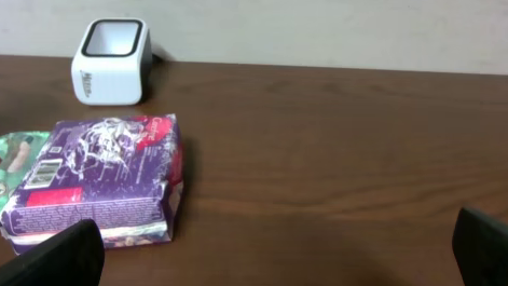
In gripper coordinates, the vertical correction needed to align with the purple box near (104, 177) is 3.2 in down.
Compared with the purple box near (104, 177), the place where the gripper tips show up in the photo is lower.
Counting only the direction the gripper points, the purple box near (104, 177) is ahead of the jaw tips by 6.0 in.
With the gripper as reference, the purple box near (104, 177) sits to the left.
